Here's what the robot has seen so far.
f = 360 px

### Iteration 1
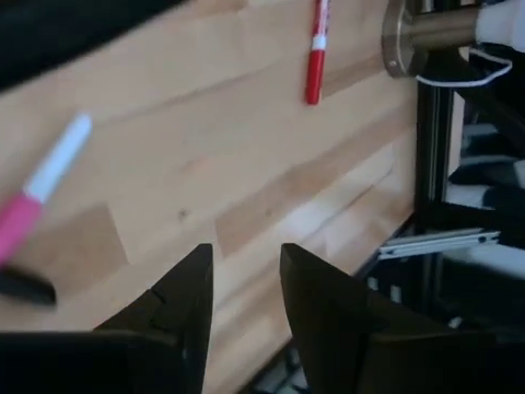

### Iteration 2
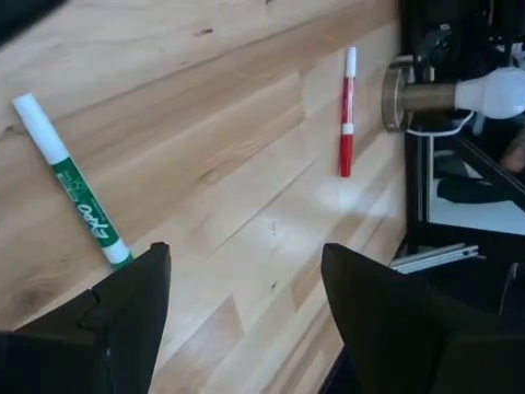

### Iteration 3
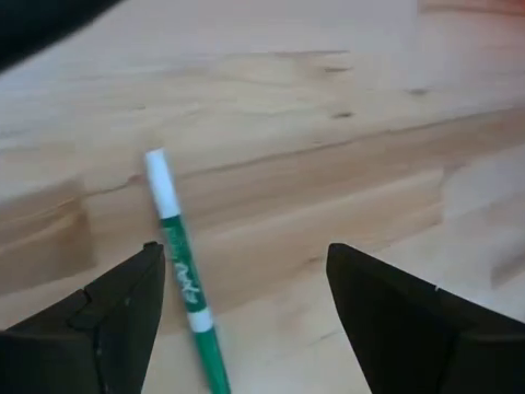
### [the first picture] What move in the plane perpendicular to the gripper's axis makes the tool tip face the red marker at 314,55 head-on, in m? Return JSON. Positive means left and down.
{"left_m": -0.072, "down_m": -0.069}

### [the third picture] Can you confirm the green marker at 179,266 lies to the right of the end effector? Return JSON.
{"result": false}


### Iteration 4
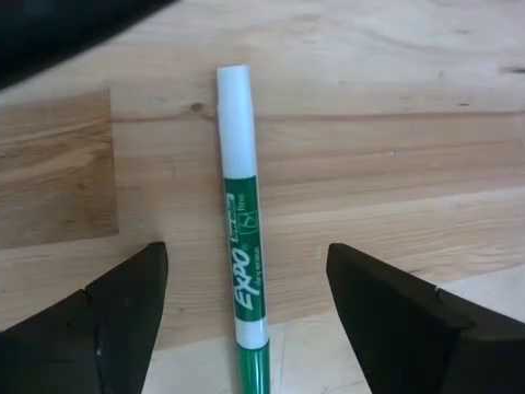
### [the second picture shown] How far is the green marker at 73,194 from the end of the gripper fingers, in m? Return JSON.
{"result_m": 0.097}

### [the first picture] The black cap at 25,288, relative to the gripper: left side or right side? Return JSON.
{"result": "left"}

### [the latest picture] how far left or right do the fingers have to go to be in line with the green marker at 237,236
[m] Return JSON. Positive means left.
{"left_m": 0.005}

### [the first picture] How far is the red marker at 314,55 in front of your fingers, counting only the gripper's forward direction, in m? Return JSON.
{"result_m": 0.231}

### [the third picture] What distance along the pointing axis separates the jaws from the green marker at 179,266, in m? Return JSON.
{"result_m": 0.050}

